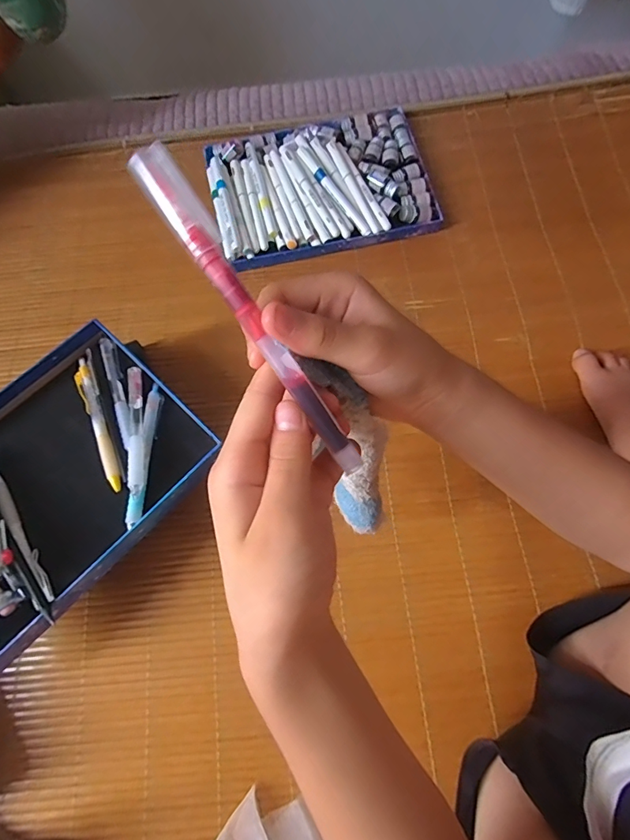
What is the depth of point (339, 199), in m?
0.524
